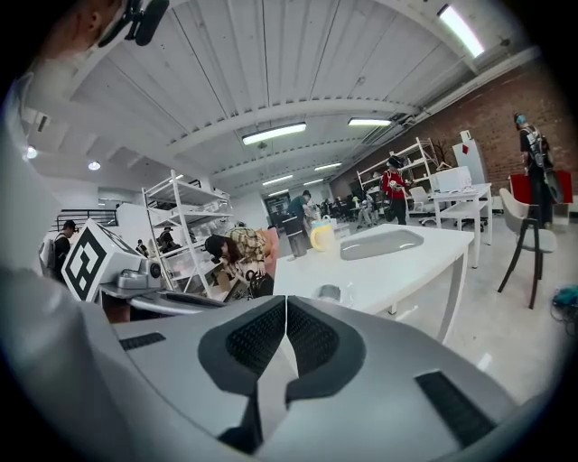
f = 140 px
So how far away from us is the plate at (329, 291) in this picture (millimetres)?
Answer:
About 339 mm
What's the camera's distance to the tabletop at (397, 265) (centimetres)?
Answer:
About 36.0 cm
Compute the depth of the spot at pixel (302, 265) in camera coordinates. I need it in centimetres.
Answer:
About 63.0 cm
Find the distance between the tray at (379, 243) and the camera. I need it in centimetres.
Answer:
About 56.2 cm
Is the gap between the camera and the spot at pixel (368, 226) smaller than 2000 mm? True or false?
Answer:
False
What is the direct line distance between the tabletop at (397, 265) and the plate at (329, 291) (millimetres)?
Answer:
About 248 mm
